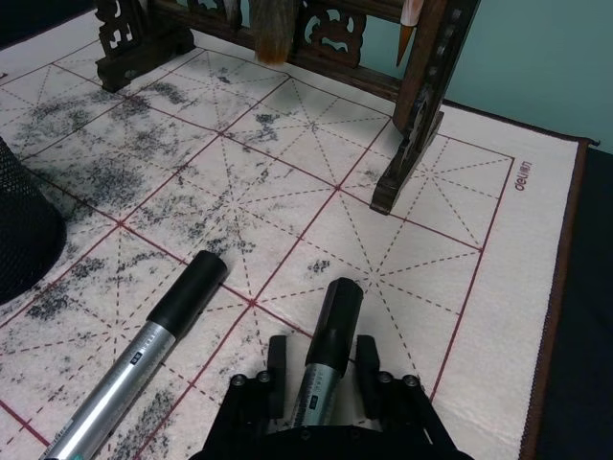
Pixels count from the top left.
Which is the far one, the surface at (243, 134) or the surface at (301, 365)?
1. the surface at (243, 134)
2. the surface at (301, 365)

1

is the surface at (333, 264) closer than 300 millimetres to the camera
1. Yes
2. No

1

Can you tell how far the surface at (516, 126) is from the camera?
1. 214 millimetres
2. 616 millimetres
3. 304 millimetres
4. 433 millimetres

3

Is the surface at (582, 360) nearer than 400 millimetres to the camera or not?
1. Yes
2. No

1

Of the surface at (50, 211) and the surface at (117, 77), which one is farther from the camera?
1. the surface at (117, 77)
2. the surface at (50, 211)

1

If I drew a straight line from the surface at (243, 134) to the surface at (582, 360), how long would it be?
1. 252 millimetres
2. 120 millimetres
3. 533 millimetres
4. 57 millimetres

1

